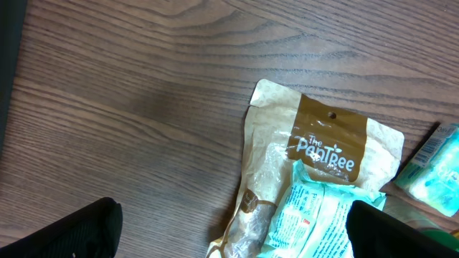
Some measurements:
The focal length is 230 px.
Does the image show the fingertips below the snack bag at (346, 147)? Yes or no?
yes

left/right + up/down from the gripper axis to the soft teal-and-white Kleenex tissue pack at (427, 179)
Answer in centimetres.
right 18.2, down 6.2

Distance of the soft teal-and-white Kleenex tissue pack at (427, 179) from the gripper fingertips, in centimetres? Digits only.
21.6

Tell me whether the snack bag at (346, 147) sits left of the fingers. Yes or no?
no

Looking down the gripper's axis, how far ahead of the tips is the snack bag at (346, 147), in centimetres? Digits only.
11.0

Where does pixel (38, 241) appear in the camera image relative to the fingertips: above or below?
below

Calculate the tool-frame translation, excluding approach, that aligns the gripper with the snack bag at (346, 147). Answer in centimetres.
right 10.6, down 3.4

